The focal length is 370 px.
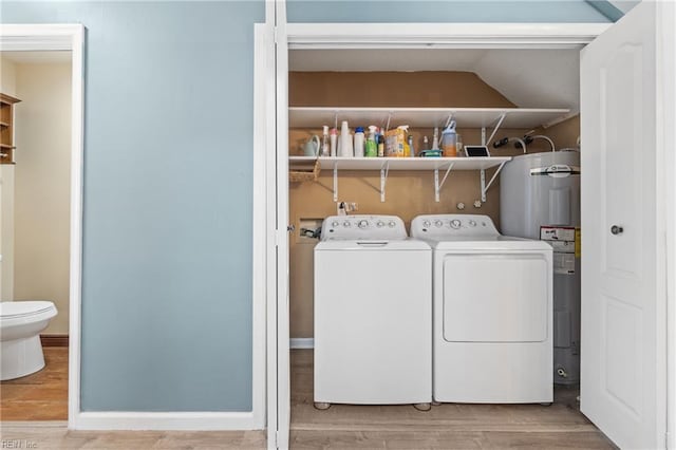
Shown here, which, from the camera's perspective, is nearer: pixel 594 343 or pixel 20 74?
pixel 594 343

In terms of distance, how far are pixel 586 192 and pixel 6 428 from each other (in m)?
2.98

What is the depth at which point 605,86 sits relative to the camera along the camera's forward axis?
1.65 meters

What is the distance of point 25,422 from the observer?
1812mm

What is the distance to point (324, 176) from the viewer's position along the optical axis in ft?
9.51

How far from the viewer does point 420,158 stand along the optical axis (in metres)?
2.46

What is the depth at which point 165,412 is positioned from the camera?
176 centimetres

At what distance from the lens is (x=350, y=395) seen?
6.35 feet

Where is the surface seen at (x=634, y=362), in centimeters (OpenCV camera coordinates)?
(119, 55, 149)

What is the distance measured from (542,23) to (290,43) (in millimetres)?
1173

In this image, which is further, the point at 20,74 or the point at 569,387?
the point at 20,74

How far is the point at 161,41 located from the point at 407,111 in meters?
1.48

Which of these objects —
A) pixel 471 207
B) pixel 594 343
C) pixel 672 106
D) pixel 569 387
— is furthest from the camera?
pixel 471 207

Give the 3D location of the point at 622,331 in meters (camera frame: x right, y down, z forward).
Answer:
(1.19, 0.44, 1.56)

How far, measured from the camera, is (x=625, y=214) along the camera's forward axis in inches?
60.4

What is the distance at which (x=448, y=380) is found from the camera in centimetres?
196

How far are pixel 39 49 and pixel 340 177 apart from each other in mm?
1885

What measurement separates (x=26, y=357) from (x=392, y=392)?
2.28 meters

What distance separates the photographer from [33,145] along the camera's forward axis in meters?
2.94

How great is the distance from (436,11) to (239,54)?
0.94m

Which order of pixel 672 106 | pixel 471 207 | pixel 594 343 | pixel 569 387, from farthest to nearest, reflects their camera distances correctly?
1. pixel 471 207
2. pixel 569 387
3. pixel 594 343
4. pixel 672 106

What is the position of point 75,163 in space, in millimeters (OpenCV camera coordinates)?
(-1217, -286, 1729)
